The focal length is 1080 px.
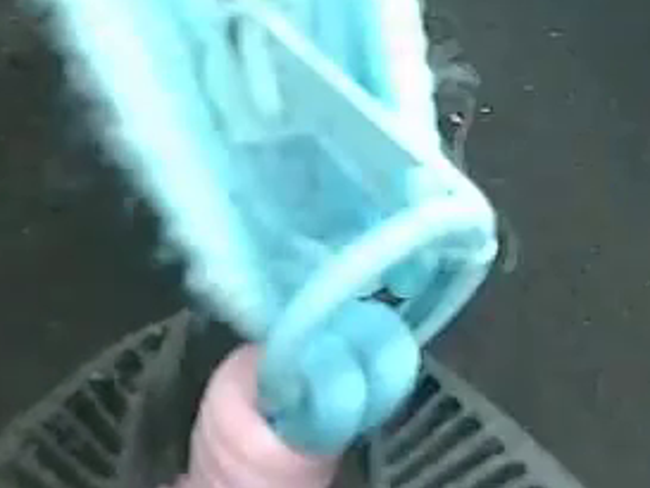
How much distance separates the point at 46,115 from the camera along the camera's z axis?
0.267m

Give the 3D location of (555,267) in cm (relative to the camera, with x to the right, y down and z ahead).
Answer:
(6.9, 0.7, 32.5)

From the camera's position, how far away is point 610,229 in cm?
34.0

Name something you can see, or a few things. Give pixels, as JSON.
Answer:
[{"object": "pouch", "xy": [141, 20]}]

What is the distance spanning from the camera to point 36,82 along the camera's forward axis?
269mm

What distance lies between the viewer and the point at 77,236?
10.24 inches

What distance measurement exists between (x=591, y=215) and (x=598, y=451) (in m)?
0.074

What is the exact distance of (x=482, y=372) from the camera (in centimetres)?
30.0

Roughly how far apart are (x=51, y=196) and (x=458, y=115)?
0.129 m

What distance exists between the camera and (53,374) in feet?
0.809

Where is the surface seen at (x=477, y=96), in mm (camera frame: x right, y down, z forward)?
(47, -46, 334)

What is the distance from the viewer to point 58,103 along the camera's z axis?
0.884 ft

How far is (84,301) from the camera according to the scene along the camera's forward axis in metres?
0.256
